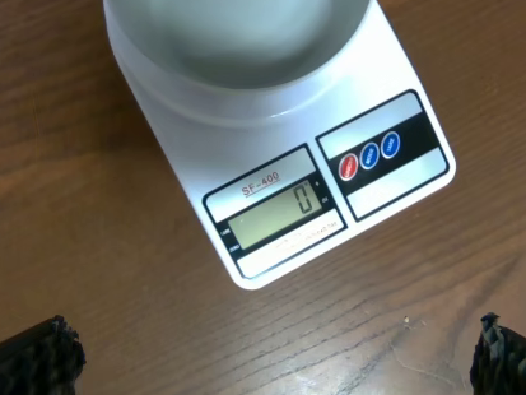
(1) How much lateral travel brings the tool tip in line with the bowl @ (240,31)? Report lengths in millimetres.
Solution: 21mm left, more or less.
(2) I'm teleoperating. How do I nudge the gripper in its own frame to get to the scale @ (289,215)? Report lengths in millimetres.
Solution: Shift 6mm right, 39mm down and 140mm forward.
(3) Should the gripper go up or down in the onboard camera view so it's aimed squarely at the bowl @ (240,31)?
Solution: Up, in the image.
